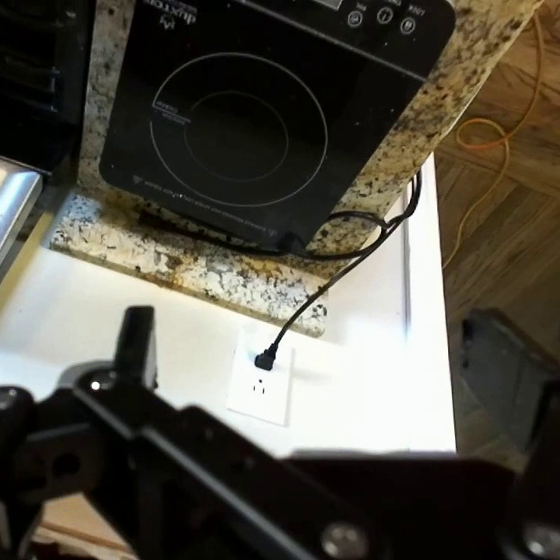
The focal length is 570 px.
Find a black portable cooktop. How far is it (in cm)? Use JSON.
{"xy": [268, 84], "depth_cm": 59.7}
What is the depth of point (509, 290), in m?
2.11
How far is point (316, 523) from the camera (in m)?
0.07
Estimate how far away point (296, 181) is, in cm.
68.3
